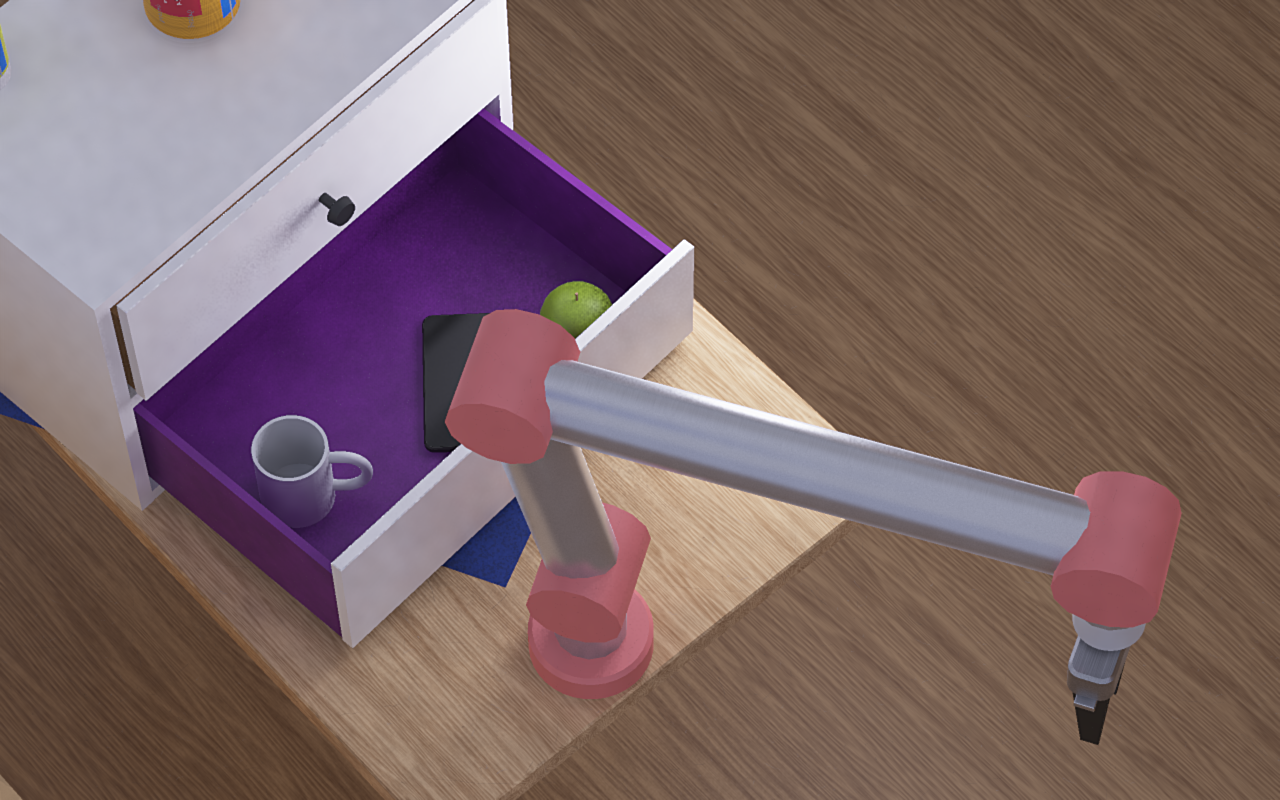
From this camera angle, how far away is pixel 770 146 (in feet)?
13.998

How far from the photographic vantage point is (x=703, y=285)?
13.665ft

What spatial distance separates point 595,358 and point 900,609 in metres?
0.819

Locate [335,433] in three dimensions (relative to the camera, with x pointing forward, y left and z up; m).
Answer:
(3.318, 0.274, -0.030)

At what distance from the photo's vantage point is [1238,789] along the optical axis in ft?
12.569

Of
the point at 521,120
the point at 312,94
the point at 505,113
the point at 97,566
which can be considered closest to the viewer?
the point at 312,94

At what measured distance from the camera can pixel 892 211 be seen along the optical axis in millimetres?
4218

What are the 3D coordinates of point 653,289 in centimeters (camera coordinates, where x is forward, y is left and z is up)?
(324.5, -1.2, 9.7)

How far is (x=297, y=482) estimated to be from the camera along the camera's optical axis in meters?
3.201

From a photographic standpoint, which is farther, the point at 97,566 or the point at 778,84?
the point at 778,84

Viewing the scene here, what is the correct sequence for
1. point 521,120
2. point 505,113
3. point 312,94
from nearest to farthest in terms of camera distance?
point 312,94
point 505,113
point 521,120

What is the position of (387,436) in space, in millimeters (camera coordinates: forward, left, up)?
(3316, 227, -33)

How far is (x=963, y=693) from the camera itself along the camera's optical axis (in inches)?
153.20

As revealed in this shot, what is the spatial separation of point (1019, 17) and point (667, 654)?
139.6cm

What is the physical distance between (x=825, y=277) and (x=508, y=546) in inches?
38.95

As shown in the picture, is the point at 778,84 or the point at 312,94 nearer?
the point at 312,94

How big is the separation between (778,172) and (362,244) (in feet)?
3.065

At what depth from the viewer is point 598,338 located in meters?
3.215

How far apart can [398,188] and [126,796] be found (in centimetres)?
80.4

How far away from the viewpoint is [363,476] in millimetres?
3246

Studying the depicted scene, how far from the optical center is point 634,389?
112.53 inches

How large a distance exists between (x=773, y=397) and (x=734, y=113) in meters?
0.992

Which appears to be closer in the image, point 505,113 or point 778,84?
point 505,113
